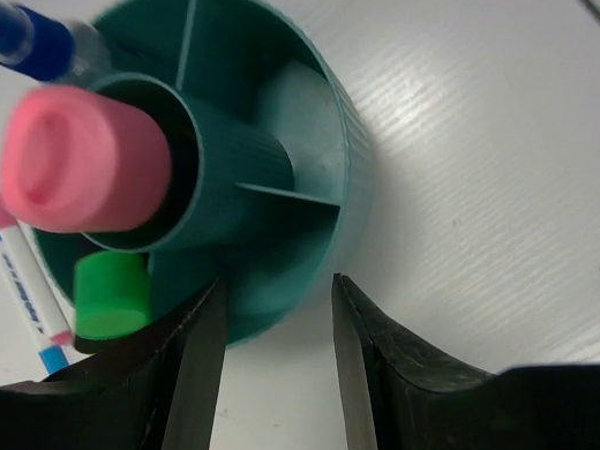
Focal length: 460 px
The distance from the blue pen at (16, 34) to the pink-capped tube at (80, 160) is 5.8 centimeters.
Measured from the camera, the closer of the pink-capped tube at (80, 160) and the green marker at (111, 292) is the pink-capped tube.
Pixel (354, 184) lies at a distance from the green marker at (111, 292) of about 10.4 centimeters.
